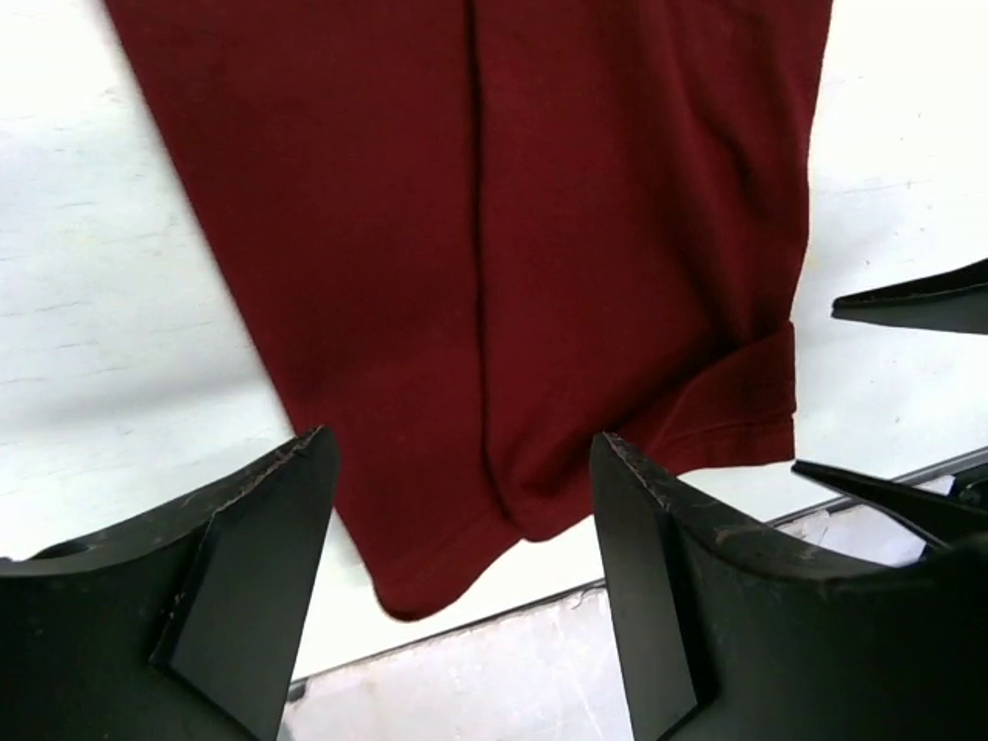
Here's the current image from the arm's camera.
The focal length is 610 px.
What's the distance from the claw tips to the hem at pixel 744,445? Tell me briefly. -> The hem at pixel 744,445 sits 149 millimeters from the gripper's fingertips.
